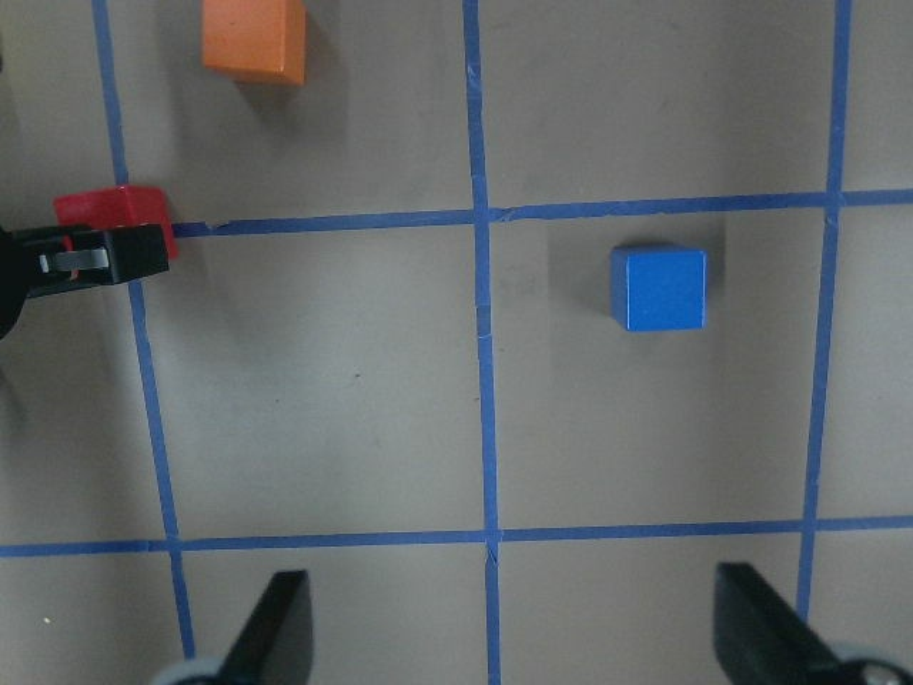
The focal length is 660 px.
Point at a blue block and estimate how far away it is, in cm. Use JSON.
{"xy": [658, 278], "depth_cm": 40.9}
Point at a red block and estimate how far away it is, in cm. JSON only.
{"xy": [124, 206], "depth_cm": 40.7}
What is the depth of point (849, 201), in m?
0.445
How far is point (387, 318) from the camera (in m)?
0.470
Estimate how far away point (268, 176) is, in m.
0.451
